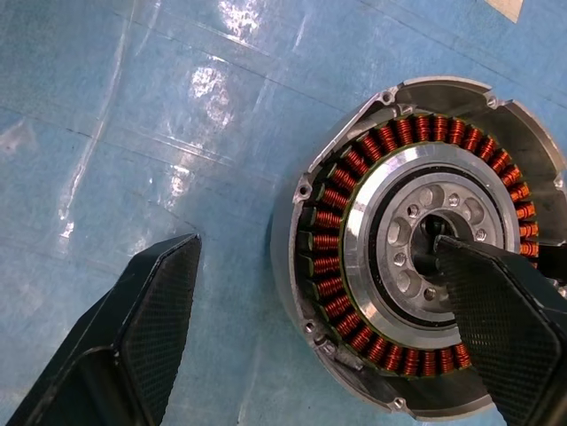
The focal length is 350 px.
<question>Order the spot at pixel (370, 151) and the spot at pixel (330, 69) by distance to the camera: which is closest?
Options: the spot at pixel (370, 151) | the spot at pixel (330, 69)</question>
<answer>the spot at pixel (370, 151)</answer>
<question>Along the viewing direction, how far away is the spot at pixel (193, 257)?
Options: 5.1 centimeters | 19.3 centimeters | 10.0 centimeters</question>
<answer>10.0 centimeters</answer>
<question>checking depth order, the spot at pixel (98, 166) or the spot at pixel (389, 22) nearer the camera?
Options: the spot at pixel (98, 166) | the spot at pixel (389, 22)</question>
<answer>the spot at pixel (98, 166)</answer>
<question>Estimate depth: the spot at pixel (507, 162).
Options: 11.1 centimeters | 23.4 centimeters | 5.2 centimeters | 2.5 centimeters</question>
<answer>11.1 centimeters</answer>
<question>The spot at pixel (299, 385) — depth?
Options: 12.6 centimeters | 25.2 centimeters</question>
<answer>12.6 centimeters</answer>
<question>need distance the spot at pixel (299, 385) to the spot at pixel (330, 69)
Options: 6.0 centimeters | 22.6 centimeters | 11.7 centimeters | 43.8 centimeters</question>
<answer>11.7 centimeters</answer>
